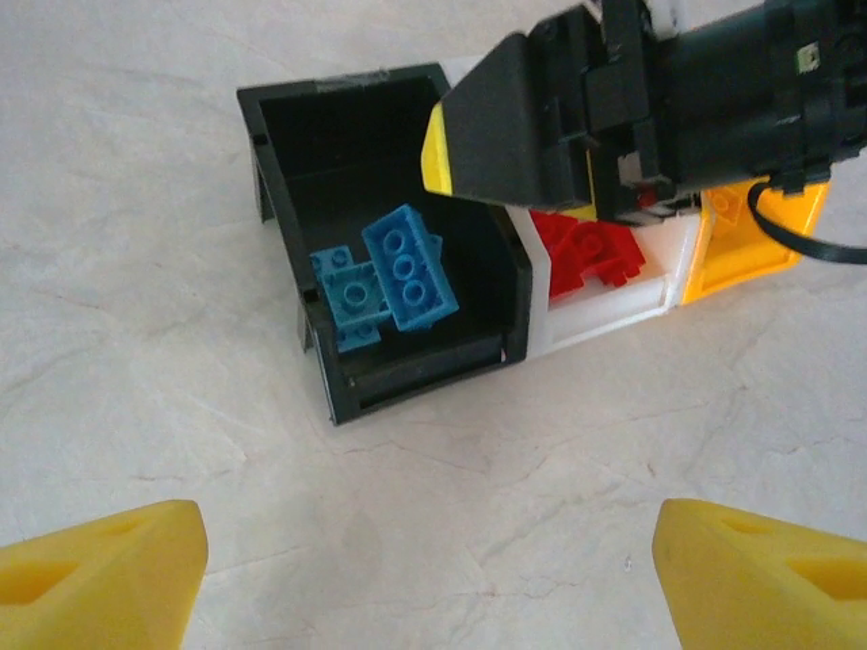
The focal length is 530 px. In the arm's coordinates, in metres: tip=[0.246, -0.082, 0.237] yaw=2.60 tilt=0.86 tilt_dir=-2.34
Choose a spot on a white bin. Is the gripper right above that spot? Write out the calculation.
White bin: at (610, 309)
Going straight down, the gripper lands at: (329, 535)
Gap right in the image ≈ 0.162 m
Gap up in the image ≈ 0.129 m
Image right, in the arm's axes = (cos(yaw), sin(yaw)) = (cos(2.60), sin(2.60)) = (-0.857, 0.516)
Image up, in the arm's axes = (-sin(yaw), cos(yaw)) = (-0.516, -0.857)
Move = gap right * image right + gap up * image up = 0.162 * (-0.857, 0.516) + 0.129 * (-0.516, -0.857) = (-0.205, -0.027) m
Goal = tip + move = (0.246, -0.082) + (-0.205, -0.027) = (0.041, -0.109) m
Length of the move = sqrt((-0.205)^2 + (-0.027)^2) = 0.207 m
Lined up (within 0.02 m)? 0.207 >= 0.02, so no
